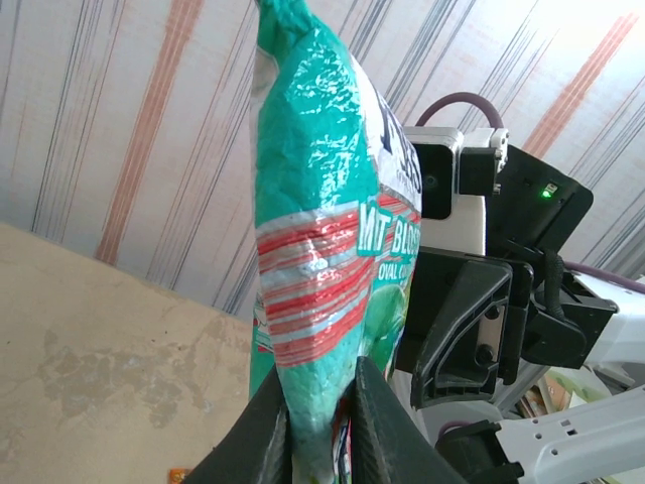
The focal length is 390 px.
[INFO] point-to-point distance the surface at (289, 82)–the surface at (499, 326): 15.7 centimetres.
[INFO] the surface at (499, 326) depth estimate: 17.8 centimetres.
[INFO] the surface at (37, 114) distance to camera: 55.4 centimetres.
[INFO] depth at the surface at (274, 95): 6.7 centimetres.
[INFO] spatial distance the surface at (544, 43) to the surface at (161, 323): 64.1 centimetres.
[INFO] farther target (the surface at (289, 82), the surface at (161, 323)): The surface at (161, 323).
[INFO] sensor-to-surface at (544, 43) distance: 52.3 centimetres.
